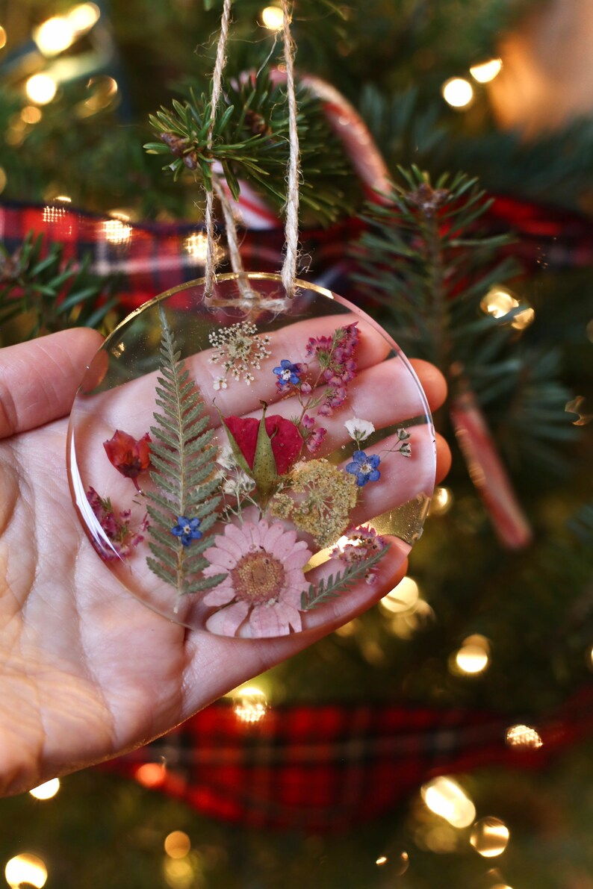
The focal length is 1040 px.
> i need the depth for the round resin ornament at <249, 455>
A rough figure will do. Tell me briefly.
Depth: 0.25 m.
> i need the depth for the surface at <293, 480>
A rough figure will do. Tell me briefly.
Depth: 0.25 m.
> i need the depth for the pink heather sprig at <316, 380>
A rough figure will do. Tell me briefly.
Depth: 0.25 m.
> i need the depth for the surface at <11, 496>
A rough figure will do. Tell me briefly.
Depth: 0.26 m.
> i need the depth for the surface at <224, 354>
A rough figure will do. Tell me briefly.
Depth: 0.25 m.
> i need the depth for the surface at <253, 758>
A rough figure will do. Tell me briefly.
Depth: 0.33 m.
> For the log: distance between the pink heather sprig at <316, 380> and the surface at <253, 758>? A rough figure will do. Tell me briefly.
About 0.14 m apart.
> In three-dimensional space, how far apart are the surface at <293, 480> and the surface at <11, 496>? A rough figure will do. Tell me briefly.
Around 0.07 m, point to point.
